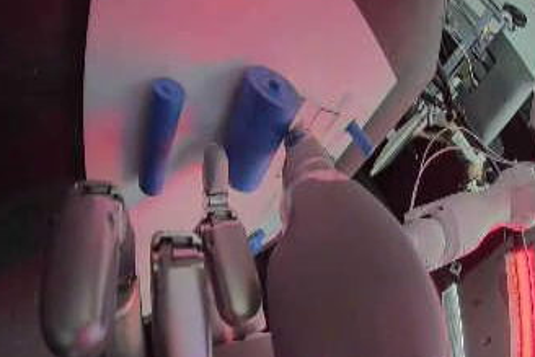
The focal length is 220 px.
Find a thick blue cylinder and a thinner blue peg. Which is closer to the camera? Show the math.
Thick blue cylinder: at (260, 127), depth ≈ 11.5 cm
Thinner blue peg: at (160, 134), depth ≈ 8.5 cm
Compare the depths: 8.5 < 11.5
Closer: thinner blue peg
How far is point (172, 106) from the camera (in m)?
0.079
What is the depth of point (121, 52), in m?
0.063
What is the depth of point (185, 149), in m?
0.124
